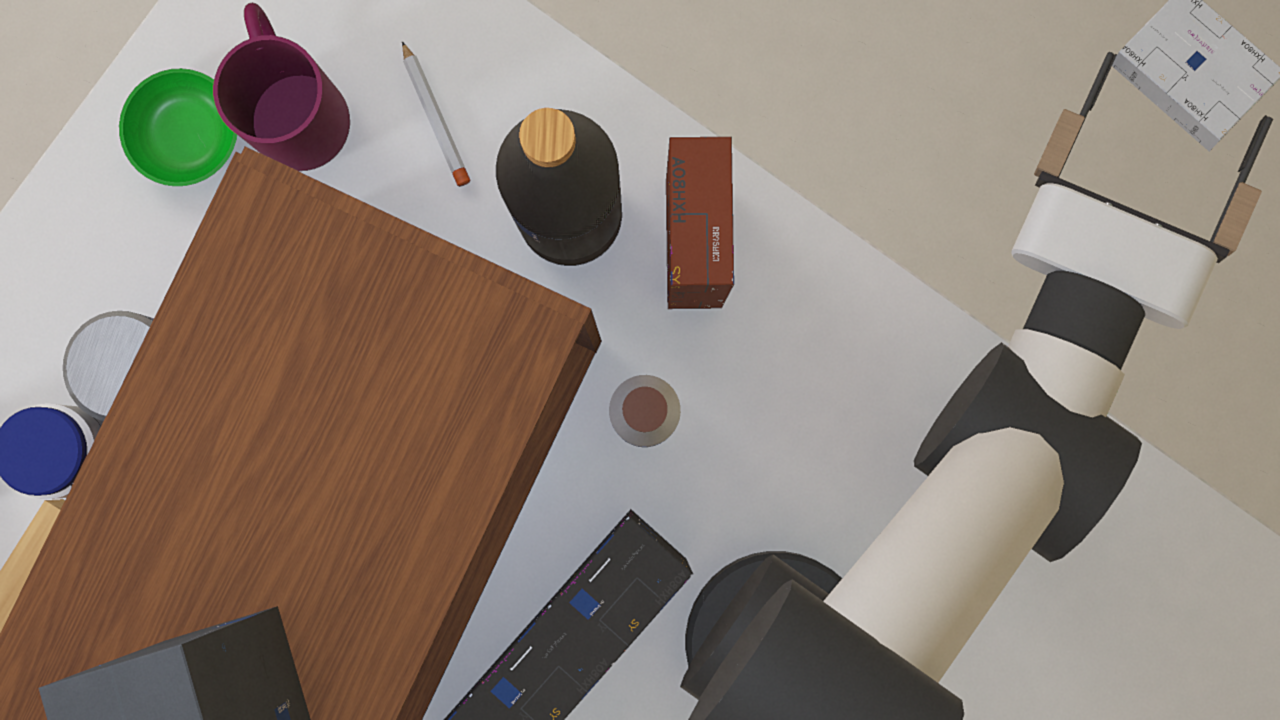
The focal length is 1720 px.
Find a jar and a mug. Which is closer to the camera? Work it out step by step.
Jar: at (45, 449), depth ≈ 110.7 cm
Mug: at (280, 98), depth ≈ 124.2 cm
Compare the depths: 110.7 < 124.2
Closer: jar
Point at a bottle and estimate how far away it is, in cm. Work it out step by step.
Position in the image: (644, 410)
Opposite edges: (609, 411), (680, 411)
Size in pixels = 680 - 609 = 71 px
Real size ≈ 4.8 cm
Distance = focal length · real size / size in pixels = 1720 · 4.8 / 71 = 116.3 cm
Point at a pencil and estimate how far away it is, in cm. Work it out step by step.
Position in the image: (435, 117)
Opposite edges: (402, 41), (464, 184)
Size in pixels = √((464 - 402)² + (184 - 41)²) = 156 px
Real size ≈ 11.4 cm
Distance = focal length · real size / size in pixels = 1720 · 11.4 / 156 = 125.7 cm
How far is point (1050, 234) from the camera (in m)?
1.108
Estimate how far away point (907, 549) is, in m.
0.950
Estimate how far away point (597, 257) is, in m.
1.236
